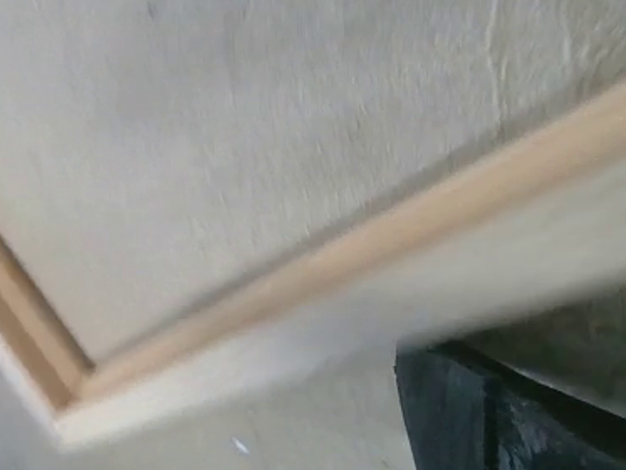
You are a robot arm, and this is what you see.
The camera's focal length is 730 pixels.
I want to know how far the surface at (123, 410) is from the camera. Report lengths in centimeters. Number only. 24
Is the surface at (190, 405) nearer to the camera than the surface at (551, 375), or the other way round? surface at (551, 375)
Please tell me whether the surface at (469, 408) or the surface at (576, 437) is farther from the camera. surface at (469, 408)
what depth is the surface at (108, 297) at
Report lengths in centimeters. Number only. 24
